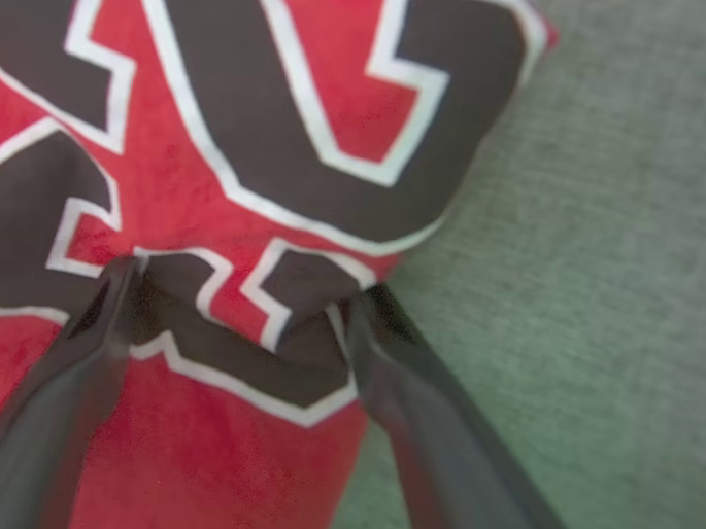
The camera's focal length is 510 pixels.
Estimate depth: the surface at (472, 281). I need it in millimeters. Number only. 95
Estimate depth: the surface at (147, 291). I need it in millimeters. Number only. 97
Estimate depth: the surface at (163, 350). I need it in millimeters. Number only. 100
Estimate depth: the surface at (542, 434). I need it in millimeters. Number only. 102
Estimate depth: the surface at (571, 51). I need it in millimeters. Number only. 88
